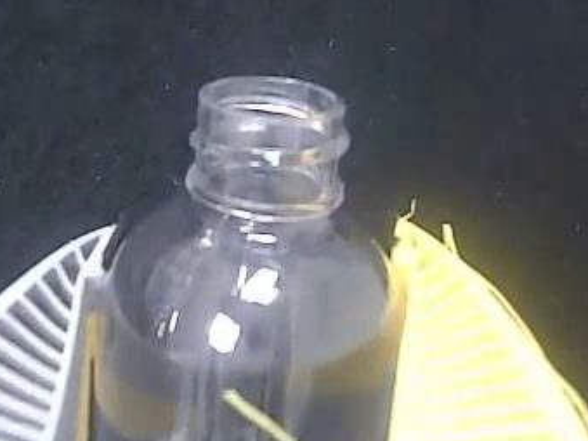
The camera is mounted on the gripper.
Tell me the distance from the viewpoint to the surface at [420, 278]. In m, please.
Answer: 0.120 m
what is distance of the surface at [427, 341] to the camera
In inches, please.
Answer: 4.3 in
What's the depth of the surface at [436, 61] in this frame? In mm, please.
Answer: 224 mm
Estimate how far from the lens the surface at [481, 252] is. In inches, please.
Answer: 8.4 in
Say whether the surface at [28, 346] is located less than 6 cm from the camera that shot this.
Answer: no
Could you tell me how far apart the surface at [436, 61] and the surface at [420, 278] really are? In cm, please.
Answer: 11.9 cm
